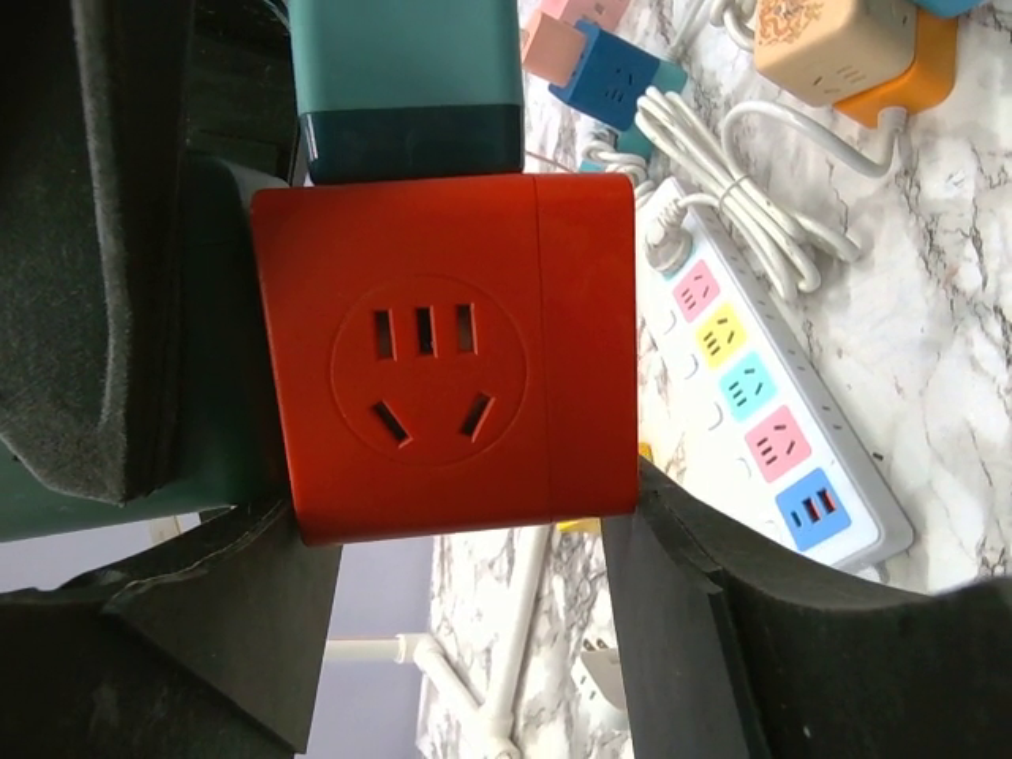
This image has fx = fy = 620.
The real width of the red-orange cube socket is roughly 0.06 meters.
Measured from the camera, the red-orange cube socket is 0.10 meters away.
The range from the camera to the plug at column 827, row 51 is 0.30 meters.
